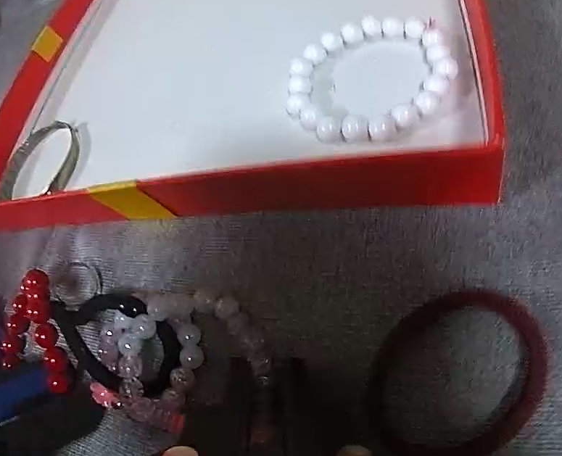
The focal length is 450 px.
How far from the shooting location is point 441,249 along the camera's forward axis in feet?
0.424

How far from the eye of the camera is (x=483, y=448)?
0.099 m

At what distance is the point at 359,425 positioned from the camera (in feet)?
0.374

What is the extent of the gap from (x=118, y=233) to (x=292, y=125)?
0.278 ft

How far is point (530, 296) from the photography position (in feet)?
0.371

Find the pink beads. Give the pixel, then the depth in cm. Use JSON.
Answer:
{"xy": [180, 360], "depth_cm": 13.9}

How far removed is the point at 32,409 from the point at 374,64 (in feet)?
0.595

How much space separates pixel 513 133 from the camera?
13.8cm

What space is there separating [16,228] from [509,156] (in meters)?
0.232

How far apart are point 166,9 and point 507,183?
229 millimetres

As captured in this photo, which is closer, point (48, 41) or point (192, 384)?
point (192, 384)

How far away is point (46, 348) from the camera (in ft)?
0.458

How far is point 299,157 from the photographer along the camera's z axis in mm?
159

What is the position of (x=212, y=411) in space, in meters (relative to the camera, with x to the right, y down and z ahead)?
(-0.016, 0.043, 0.097)

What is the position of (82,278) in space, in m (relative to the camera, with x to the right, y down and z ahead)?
(-0.085, 0.021, 0.176)

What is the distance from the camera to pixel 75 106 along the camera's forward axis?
0.788 ft

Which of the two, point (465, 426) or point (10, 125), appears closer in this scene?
point (465, 426)
